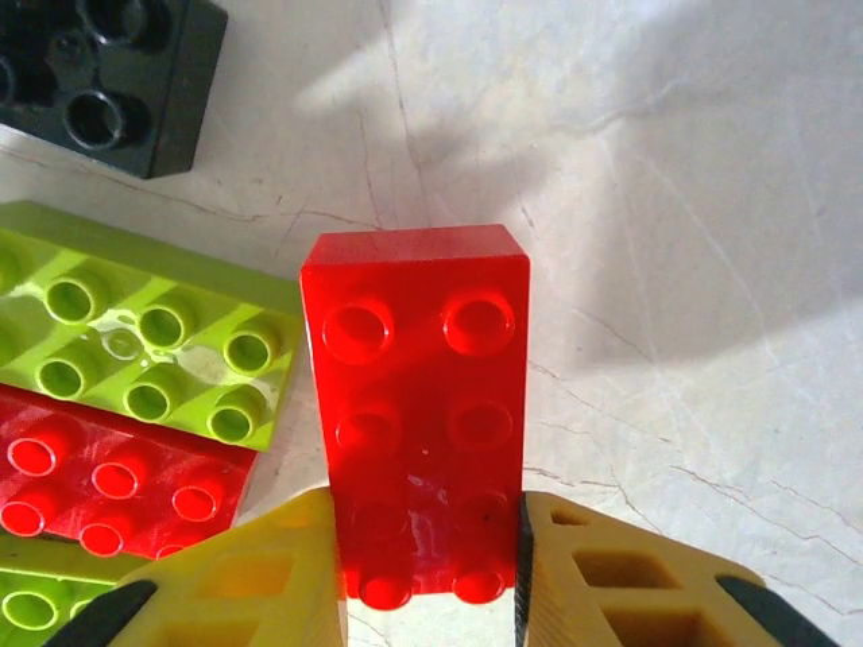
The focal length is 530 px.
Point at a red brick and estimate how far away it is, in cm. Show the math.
Location: (418, 391)
Edges: (321, 424), (523, 412)
Size in the image = sqrt((523 - 321)**2 + (424 - 412)**2) = 202 px
Physical size ~ 3.0 cm
Distance from the camera = focal length * physical size / size in the image = 530 * 3.0 / 202 = 7.9 cm
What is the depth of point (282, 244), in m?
0.114
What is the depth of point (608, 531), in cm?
7.5
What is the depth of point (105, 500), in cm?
11.1
